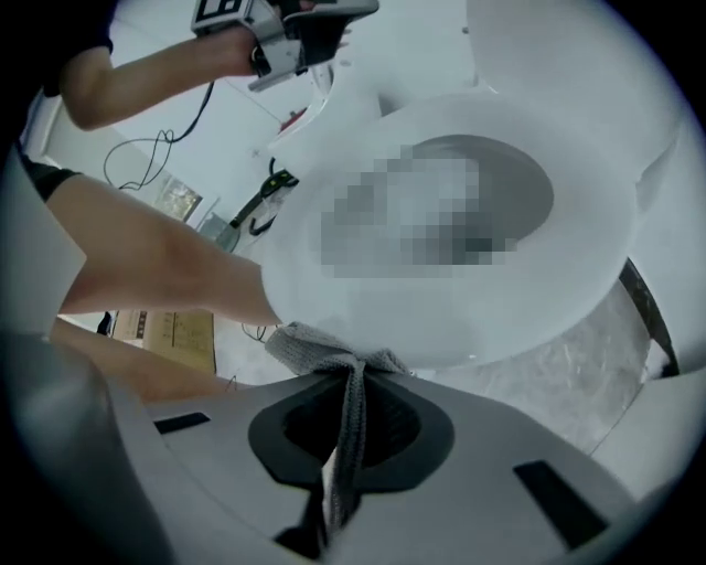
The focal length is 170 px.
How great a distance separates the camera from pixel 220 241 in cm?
126.0

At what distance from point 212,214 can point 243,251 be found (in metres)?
0.62

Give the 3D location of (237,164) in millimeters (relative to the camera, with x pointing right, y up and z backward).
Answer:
(-1049, 1059, -1116)

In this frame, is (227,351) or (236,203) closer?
(227,351)

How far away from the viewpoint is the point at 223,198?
1.25m

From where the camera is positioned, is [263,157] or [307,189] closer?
[307,189]

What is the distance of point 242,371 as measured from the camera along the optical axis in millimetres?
706

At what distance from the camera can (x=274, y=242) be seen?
0.657 feet

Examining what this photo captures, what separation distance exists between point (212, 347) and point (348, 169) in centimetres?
132.9

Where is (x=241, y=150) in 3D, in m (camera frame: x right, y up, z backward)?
(-0.988, 1.150, -1.042)

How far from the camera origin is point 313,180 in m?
0.23

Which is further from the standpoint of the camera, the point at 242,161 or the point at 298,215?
the point at 242,161

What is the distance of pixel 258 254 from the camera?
107.1 cm

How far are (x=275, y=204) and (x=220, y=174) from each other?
25.79 inches

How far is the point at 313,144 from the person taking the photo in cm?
67.8

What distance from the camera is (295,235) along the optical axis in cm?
19.7

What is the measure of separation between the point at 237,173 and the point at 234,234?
22.30 inches
